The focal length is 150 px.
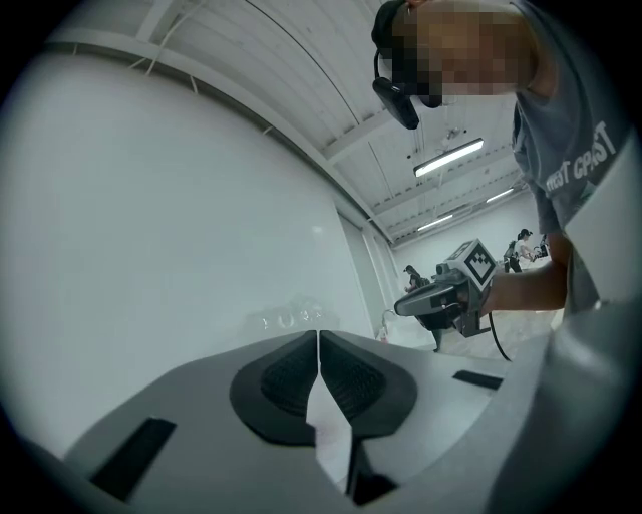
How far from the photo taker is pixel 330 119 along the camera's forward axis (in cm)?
112.7

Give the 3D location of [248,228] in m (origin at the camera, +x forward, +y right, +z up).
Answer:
(0.607, -0.309, 0.122)

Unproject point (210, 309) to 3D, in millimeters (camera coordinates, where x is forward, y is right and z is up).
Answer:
(375, -324, -156)

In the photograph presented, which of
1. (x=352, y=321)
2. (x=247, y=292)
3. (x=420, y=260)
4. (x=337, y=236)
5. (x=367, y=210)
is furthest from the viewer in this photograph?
(x=420, y=260)

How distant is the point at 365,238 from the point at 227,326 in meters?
2.73

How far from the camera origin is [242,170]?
2.252 ft

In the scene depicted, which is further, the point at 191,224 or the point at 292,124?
the point at 292,124

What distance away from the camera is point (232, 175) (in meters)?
0.62

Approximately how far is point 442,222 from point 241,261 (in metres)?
5.26

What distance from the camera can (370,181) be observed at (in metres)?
2.09

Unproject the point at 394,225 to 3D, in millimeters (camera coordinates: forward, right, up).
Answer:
(3917, 2066, 878)

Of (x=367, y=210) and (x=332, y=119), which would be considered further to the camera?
(x=367, y=210)

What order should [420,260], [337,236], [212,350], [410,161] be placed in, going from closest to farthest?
[212,350] < [337,236] < [410,161] < [420,260]

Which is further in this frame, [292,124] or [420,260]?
[420,260]

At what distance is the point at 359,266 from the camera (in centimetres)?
205.2

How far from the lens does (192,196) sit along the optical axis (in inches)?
16.88

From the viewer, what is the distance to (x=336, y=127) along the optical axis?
1.22 meters

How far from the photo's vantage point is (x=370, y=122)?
1147mm

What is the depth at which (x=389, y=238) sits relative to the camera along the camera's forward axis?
4074 millimetres

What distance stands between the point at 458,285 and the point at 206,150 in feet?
3.28

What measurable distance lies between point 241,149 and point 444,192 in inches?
151.49

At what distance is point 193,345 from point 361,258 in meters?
2.20

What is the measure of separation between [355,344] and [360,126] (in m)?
1.79
